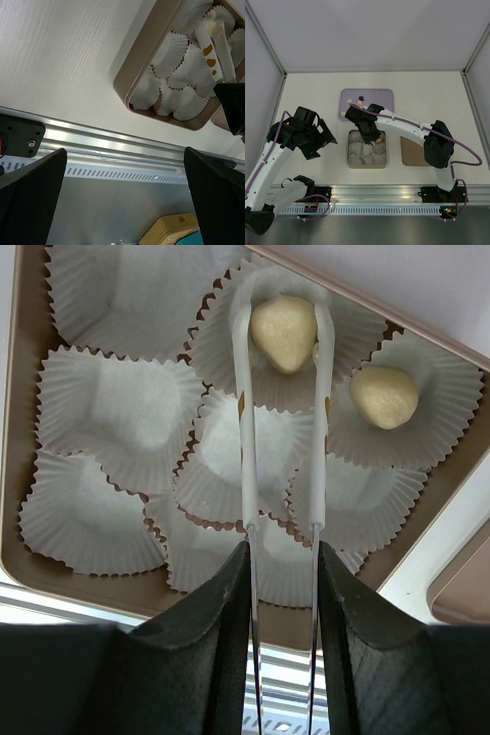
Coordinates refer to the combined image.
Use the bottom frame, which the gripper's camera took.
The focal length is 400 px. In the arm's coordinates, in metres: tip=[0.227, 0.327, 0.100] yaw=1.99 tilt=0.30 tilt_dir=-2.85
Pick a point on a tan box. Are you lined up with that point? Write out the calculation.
Tan box: pixel (10, 450)
Spot straight below the gripper: (278, 445)
Error right in the picture ≈ -0.110 m
Error up in the picture ≈ 0.025 m
Picture right, in the arm's axes = (cos(yaw), sin(yaw)) = (cos(1.99), sin(1.99)) = (-0.407, 0.913)
Picture up, in the arm's axes = (-sin(yaw), cos(yaw)) = (-0.913, -0.407)
Move = error right × picture right + error up × picture up = -0.110 × (-0.407, 0.913) + 0.025 × (-0.913, -0.407) = (0.022, -0.111) m
New position = tip + move = (0.227, 0.327) + (0.022, -0.111) = (0.249, 0.216) m
Distance to move = √(0.022² + (-0.111)²) = 0.113 m
Lined up (within 0.02 m)? 0.113 ≥ 0.02, so no
